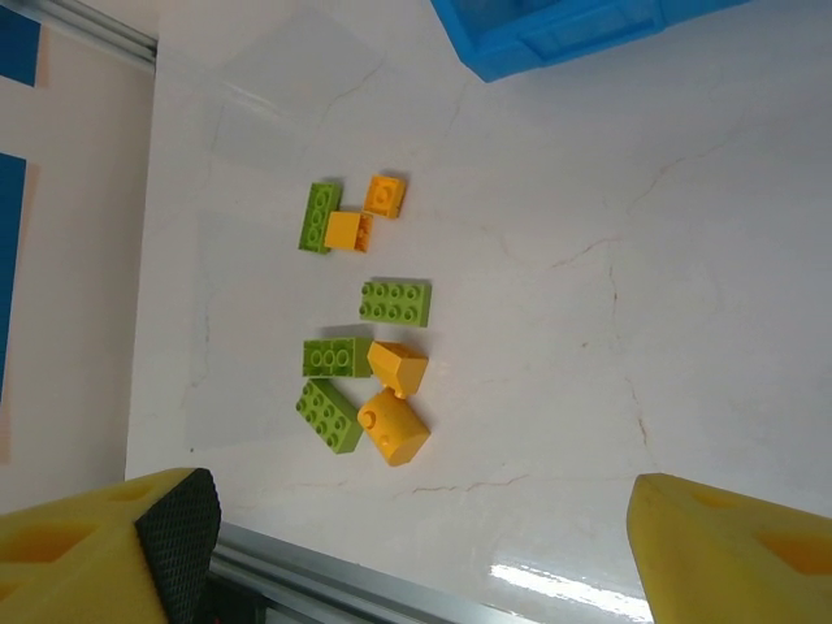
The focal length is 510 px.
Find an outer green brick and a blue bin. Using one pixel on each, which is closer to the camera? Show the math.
Outer green brick: at (325, 195), depth ~ 45.7 cm
Blue bin: at (501, 38), depth ~ 30.0 cm
Comparison: 30.0 < 45.7
Closer to the camera: blue bin
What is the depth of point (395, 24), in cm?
43.9
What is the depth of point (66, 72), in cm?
75.1
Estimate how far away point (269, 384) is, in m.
0.500
